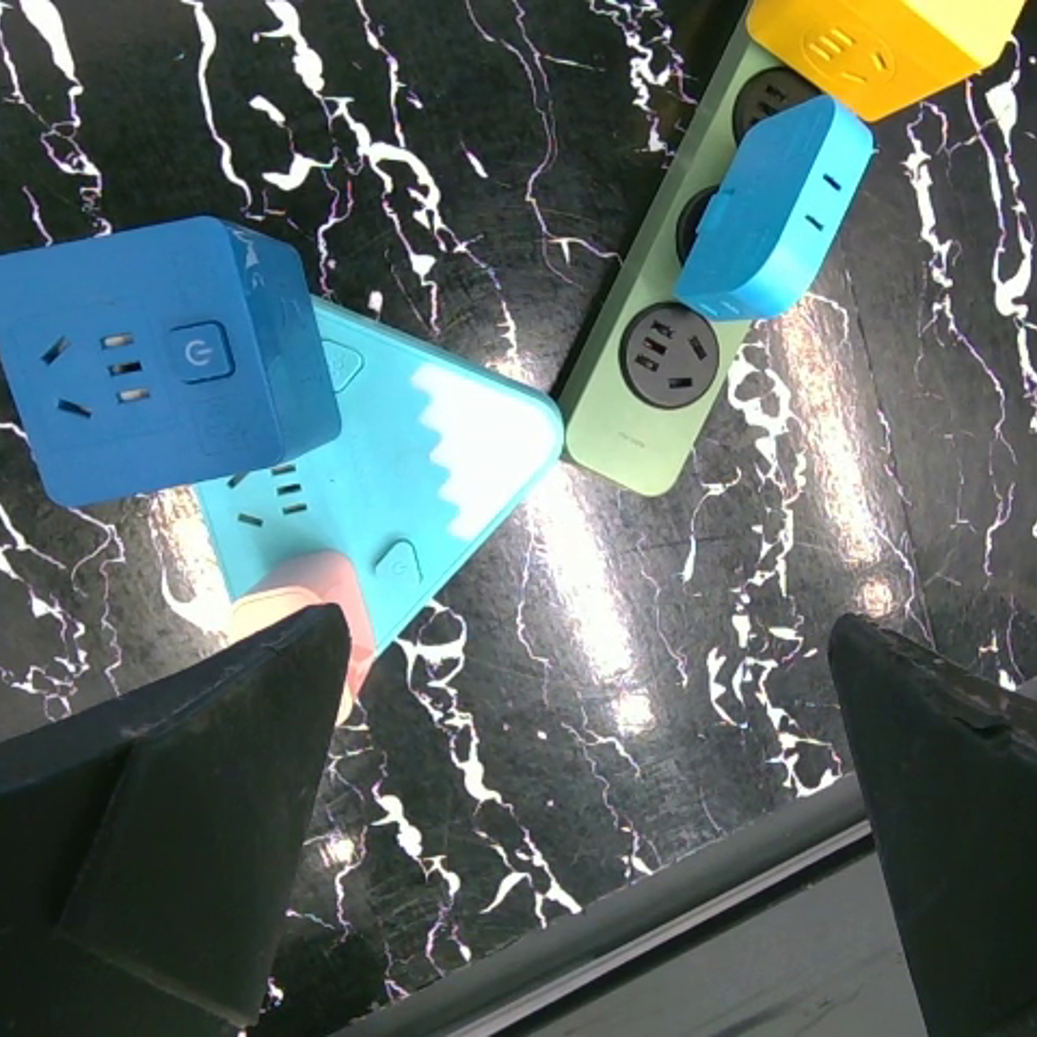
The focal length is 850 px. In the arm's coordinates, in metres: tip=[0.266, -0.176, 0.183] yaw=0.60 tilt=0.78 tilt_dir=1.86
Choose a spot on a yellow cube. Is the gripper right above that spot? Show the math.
Yellow cube: at (880, 55)
Where the gripper would land: (478, 533)
Error right in the image: about 0.121 m
Error up in the image: about 0.150 m
Image right, in the arm's axes = (cos(yaw), sin(yaw)) = (cos(0.60), sin(0.60)) = (0.825, 0.565)
Image up, in the arm's axes = (-sin(yaw), cos(yaw)) = (-0.565, 0.825)
Move = error right * image right + error up * image up = 0.121 * (0.825, 0.565) + 0.150 * (-0.565, 0.825) = (0.015, 0.192) m
Target = tip + move = (0.266, -0.176) + (0.015, 0.192) = (0.281, 0.016) m
Length of the move = sqrt(0.015^2 + 0.192^2) = 0.193 m
Lined up (within 0.02 m)? 0.193 >= 0.02, so no
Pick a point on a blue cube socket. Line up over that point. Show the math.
Blue cube socket: at (158, 346)
Where the gripper would land: (478, 533)
Error right in the image: about -0.081 m
Error up in the image: about 0.053 m
Image right, in the arm's axes = (cos(yaw), sin(yaw)) = (cos(0.60), sin(0.60)) = (0.825, 0.565)
Image up, in the arm's axes = (-sin(yaw), cos(yaw)) = (-0.565, 0.825)
Move = error right * image right + error up * image up = -0.081 * (0.825, 0.565) + 0.053 * (-0.565, 0.825) = (-0.097, -0.002) m
Target = tip + move = (0.266, -0.176) + (-0.097, -0.002) = (0.169, -0.178) m
Length of the move = sqrt((-0.097)^2 + (-0.002)^2) = 0.097 m
Lined up before moving (within 0.02 m)? 0.097 >= 0.02, so no
